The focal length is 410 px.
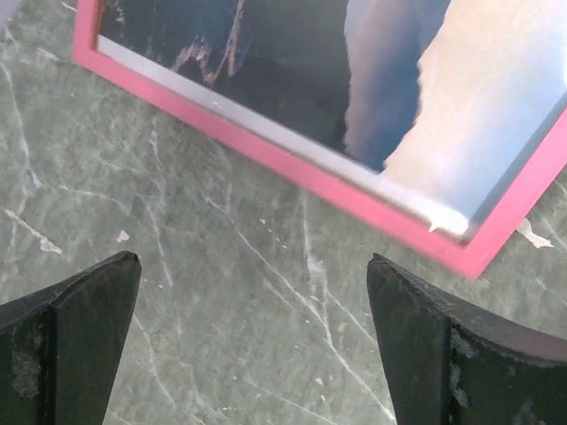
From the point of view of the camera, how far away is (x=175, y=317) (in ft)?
1.203

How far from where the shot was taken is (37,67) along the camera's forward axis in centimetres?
43.9

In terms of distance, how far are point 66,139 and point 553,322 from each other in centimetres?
47.6

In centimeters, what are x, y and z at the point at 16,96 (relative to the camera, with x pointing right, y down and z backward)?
(-29.2, -12.7, -43.5)

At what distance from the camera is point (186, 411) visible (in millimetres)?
350

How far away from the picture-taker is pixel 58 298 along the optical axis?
0.311 feet

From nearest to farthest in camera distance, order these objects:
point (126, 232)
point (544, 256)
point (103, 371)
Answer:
point (103, 371) < point (544, 256) < point (126, 232)

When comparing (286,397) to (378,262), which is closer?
(378,262)

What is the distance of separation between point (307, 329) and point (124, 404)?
0.576 ft

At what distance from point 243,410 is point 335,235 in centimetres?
16.8

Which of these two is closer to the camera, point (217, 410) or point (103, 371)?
point (103, 371)

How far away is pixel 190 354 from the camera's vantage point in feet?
1.177

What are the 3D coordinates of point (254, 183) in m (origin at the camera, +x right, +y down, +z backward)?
(-0.027, -0.027, -0.383)

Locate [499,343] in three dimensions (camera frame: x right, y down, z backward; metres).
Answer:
(0.038, 0.023, -0.073)

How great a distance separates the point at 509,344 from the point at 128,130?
15.97 inches

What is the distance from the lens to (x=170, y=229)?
384mm

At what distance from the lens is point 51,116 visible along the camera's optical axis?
424 millimetres

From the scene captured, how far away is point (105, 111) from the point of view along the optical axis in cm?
41.8

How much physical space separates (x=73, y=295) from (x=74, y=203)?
343mm

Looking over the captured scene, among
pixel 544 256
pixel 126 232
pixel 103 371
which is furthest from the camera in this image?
pixel 126 232

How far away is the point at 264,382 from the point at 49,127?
1.107 ft

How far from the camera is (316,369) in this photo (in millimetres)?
345

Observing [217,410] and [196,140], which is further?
[196,140]
